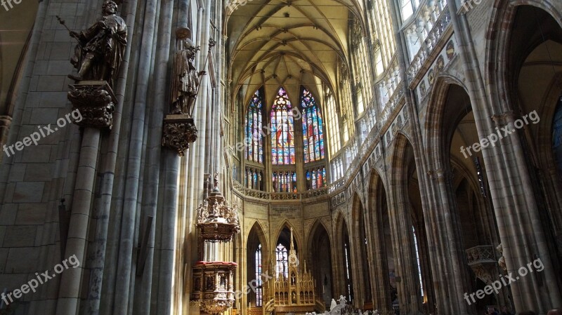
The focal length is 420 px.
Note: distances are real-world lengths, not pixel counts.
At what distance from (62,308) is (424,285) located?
21.9 m

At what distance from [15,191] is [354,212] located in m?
24.4

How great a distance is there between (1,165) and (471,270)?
819 inches

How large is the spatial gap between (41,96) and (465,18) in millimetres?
12242

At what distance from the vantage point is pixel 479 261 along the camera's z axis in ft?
66.8

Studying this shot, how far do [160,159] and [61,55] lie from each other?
2446 millimetres

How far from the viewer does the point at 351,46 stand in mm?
29984

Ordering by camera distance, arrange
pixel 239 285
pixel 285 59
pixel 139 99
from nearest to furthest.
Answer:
pixel 139 99, pixel 239 285, pixel 285 59

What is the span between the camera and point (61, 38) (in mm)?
7262

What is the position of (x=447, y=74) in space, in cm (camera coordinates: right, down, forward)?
(579, -289, 1463)

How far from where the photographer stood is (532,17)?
12492 mm

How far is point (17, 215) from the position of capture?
240 inches

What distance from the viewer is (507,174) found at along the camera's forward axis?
11125mm

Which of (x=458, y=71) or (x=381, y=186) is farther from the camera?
(x=381, y=186)

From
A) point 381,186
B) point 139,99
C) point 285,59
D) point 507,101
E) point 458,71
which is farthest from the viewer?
point 285,59

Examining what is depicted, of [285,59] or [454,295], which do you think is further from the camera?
[285,59]

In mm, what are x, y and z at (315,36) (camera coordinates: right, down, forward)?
(2705, -9453, 32688)

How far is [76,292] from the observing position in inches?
208

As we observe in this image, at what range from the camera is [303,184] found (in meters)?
35.3

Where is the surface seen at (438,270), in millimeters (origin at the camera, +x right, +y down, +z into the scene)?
(5724, 4123, 15320)

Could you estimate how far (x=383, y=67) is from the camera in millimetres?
23219

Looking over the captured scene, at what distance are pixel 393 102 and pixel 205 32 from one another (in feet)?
34.5

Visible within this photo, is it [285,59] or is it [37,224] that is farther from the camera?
[285,59]
